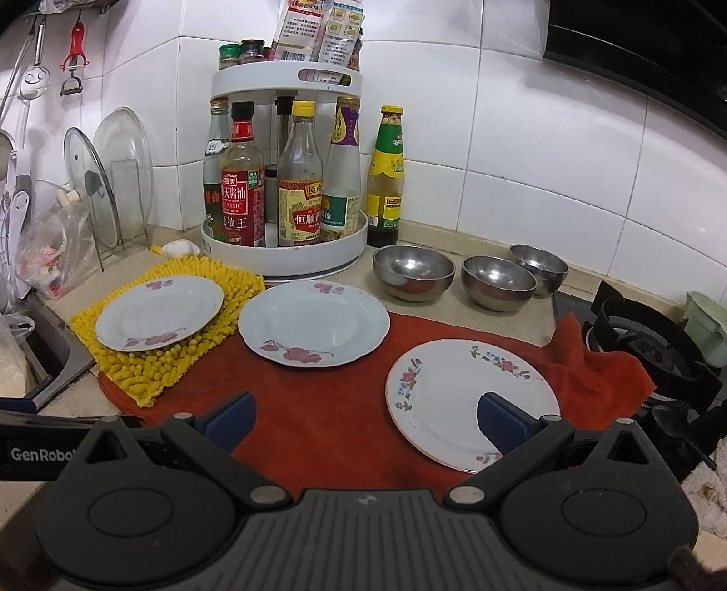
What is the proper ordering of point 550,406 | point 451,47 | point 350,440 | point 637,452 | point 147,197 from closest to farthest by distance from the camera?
point 637,452 → point 350,440 → point 550,406 → point 451,47 → point 147,197

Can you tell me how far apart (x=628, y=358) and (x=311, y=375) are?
13.57 inches

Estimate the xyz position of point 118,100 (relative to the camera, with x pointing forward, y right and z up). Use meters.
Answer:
(0.458, -0.524, 0.455)

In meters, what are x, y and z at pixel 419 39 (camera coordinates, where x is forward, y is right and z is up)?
(0.470, 0.097, 0.513)

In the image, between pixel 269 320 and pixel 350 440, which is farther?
pixel 269 320

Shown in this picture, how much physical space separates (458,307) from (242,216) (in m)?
0.332

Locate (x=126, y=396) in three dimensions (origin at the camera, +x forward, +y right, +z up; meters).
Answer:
(0.268, -0.239, -0.079)

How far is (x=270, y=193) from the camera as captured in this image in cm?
49.9

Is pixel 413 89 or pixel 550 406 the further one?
pixel 413 89

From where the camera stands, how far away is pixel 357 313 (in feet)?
1.368

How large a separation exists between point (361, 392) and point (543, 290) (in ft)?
1.211

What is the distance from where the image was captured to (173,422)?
80mm

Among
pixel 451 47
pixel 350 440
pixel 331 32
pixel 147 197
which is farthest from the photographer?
pixel 147 197

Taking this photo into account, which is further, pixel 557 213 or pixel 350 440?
pixel 557 213

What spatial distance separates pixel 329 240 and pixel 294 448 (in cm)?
34.5

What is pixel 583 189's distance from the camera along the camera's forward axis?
0.496 meters

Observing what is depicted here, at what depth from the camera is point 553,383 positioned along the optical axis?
309mm

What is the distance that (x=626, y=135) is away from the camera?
1.336 ft

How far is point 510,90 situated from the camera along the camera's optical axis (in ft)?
1.518

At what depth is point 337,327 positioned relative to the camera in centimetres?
39.4

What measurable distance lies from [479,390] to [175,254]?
48.9cm

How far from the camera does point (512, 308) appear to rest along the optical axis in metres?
0.446

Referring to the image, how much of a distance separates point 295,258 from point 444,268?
212mm
